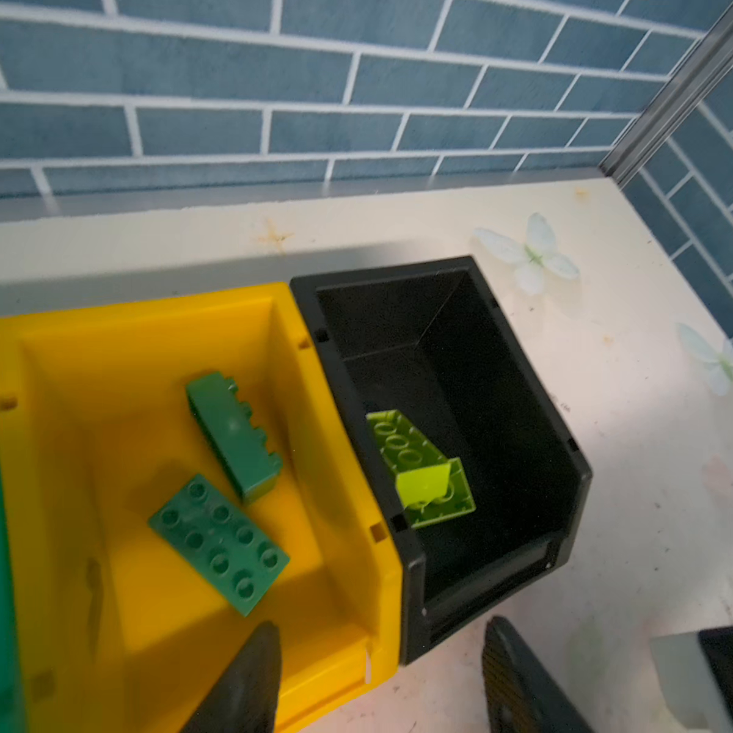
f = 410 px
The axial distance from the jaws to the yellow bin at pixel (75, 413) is 11.9 centimeters.
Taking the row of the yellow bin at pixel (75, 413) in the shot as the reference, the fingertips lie below it.
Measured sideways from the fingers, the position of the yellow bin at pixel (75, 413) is 14.8 centimeters left.
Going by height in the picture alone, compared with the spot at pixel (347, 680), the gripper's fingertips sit higher.
